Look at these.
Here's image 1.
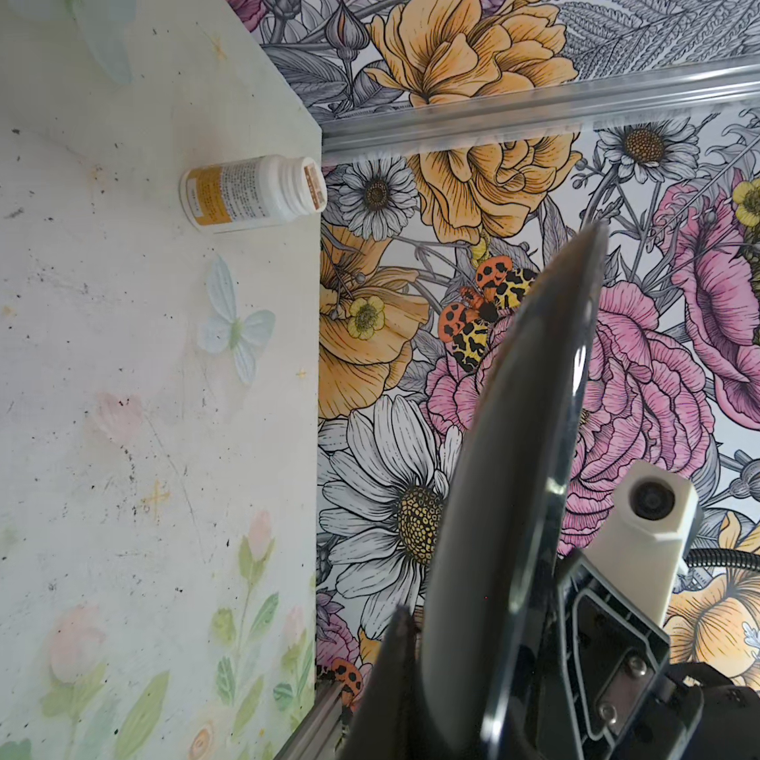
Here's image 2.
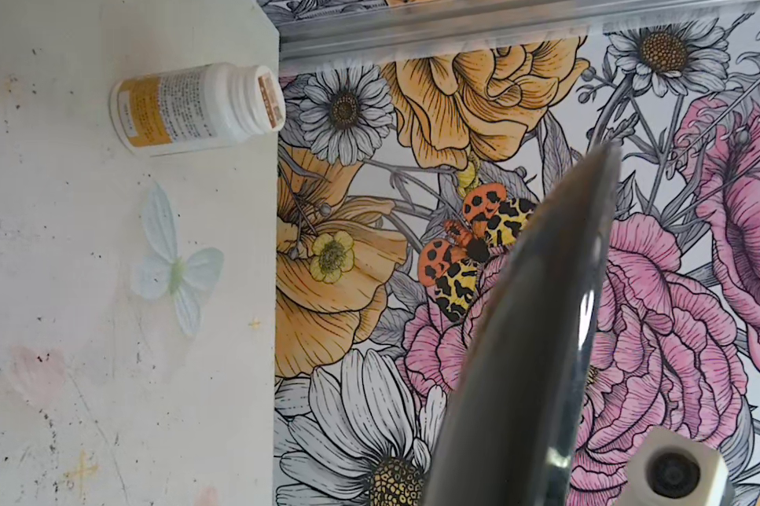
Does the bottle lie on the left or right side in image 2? Left
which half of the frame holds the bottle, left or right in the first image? Left
